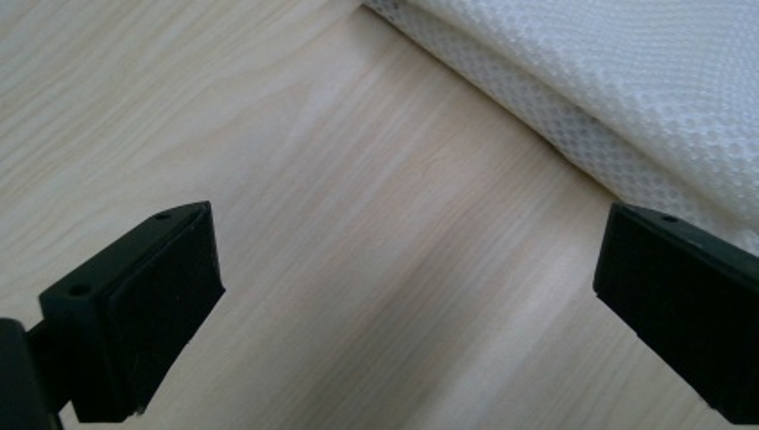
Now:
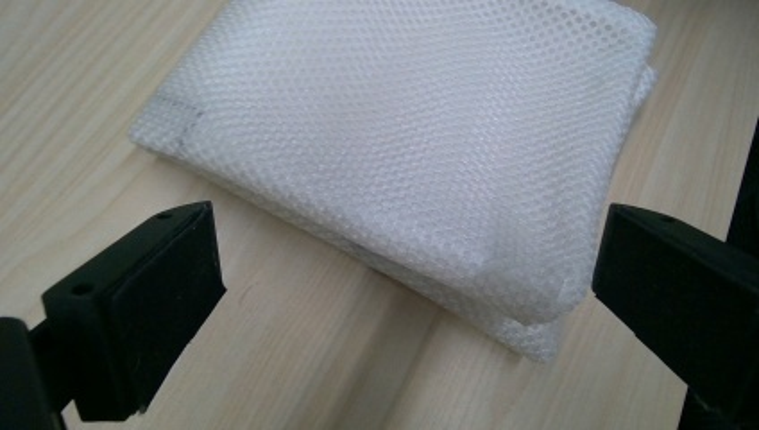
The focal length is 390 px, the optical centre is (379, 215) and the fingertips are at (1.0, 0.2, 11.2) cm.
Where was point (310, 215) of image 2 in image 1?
[533, 67]
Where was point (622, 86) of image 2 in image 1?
out of view
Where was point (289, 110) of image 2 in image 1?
out of view
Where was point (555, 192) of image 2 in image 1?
out of view
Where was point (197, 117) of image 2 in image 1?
out of view
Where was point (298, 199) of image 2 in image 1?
[523, 47]
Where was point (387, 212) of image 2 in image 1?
[623, 75]
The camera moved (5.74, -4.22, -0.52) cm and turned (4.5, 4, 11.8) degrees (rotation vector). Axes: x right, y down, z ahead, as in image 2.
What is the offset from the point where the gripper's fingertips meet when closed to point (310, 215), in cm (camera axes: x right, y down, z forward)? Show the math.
In image 1: (533, 67)
Lens distortion: small
Corrected for the turn = (533, 67) rotated by (-4.5, -4, -11.8) degrees = (470, 80)
Shift in x = 470 - 310 = 160 px
Pixels from centre = 470 - 379 = 91 px
Depth = (focal length · move right - pixels from centre · move ahead) / shift = (390 · 5.74 - 91 · (-0.52)) / 160 = (2238.6 - (-47.32)) / 160 = 2285.92 / 160 = 14.3 cm
Right of the camera = (x - centre x) · depth / focal length = (310 - 379) · 14.3 / 390 = -2.5 cm
Down from the camera = (y - centre y) · depth / focal length = (215 - 215) · 14.3 / 390 = 0.0 cm
From the fingertips = (right, down, depth) - fingertips = (-2.5, 0.0, 14.3) - (1.0, 0.2, 11.2) = (-3.5, -0.2, 3.1) cm
Between the fingers? no
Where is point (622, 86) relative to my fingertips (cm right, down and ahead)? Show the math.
In image 1: out of view, so can't triangulate
Depth ≈ 15.7 cm
Right of the camera = (x - centre x) · depth / focal length = (622 - 379) · 15.7 / 390 = 9.8 cm
Down from the camera = (y - centre y) · depth / focal length = (86 - 215) · 15.7 / 390 = -5.2 cm
From the fingertips = (right, down, depth) - fingertips = (9.8, -5.2, 15.7) - (1.0, 0.2, 11.2) = (8.8, -5.4, 4.5) cm
Between the fingers? no
